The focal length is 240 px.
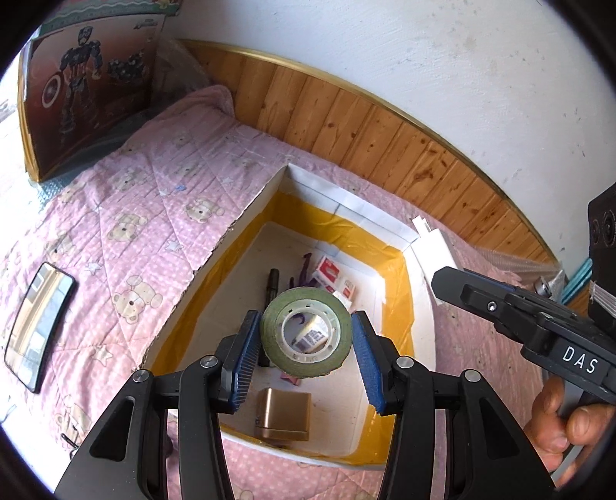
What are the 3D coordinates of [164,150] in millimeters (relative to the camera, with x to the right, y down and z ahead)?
(-302, -226, 413)

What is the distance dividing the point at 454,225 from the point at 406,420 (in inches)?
30.58

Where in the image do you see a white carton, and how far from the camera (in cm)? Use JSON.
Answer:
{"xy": [435, 246], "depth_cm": 12.2}

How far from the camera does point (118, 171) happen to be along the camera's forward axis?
0.333 metres

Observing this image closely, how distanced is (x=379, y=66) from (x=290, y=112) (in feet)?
0.896

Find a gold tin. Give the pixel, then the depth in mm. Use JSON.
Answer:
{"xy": [285, 414], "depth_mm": 182}

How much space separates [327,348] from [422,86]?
629 millimetres

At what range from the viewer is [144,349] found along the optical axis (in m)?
0.205

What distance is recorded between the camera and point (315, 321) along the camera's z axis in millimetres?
123

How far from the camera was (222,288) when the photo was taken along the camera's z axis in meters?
0.289

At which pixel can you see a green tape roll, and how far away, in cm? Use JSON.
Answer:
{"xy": [270, 327], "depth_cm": 11.4}

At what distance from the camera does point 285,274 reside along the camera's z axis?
0.338m

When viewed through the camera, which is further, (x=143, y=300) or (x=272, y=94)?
(x=272, y=94)

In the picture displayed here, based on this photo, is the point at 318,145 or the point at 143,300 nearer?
the point at 143,300

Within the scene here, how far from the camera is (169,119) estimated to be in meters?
0.451

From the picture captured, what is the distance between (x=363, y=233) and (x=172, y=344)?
11.37 inches

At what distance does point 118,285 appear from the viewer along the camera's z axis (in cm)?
23.2

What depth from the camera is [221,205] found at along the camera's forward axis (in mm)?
381

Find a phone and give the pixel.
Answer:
(37,323)

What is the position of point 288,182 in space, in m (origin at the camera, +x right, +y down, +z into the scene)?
(-0.022, -0.102, 0.321)

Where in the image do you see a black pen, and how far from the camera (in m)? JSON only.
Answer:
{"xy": [272, 285], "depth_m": 0.307}

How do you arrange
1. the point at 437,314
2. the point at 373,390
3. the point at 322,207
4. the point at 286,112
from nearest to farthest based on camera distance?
the point at 373,390, the point at 322,207, the point at 437,314, the point at 286,112
